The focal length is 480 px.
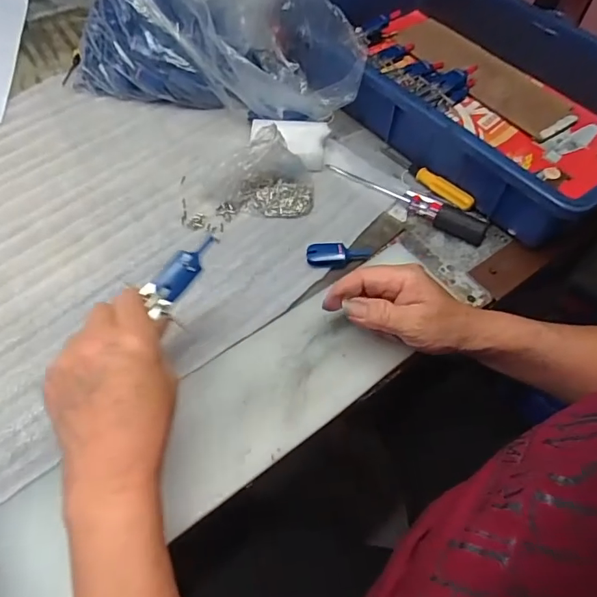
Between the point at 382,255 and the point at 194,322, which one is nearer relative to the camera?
the point at 194,322

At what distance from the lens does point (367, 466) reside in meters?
0.467

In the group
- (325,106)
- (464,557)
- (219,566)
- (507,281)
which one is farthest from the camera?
(325,106)

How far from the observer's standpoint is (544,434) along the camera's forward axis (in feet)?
0.998

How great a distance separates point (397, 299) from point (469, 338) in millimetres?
63

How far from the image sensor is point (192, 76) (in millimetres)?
530

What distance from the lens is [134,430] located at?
24.6cm

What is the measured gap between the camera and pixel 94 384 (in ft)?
0.818

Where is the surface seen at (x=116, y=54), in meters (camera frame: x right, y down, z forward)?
(-0.203, -0.272, 0.534)

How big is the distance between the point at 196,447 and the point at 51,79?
19.54 inches

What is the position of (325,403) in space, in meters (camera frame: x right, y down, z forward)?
(0.021, 0.081, 0.370)

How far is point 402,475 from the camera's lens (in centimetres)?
46.3

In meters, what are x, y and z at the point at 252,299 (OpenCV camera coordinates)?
(-0.041, 0.001, 0.425)

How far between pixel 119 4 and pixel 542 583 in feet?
2.045

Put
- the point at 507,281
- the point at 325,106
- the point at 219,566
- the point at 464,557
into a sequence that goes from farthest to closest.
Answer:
the point at 325,106 → the point at 507,281 → the point at 219,566 → the point at 464,557

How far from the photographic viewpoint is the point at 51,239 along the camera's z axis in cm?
44.6

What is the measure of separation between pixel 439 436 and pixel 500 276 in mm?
167

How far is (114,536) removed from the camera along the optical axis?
0.227 m

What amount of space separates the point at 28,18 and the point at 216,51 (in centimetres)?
36.1

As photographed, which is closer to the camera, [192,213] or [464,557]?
[464,557]

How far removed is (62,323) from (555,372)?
1.321ft

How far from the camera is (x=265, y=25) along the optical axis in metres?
0.536

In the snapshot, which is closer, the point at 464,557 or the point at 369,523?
the point at 464,557
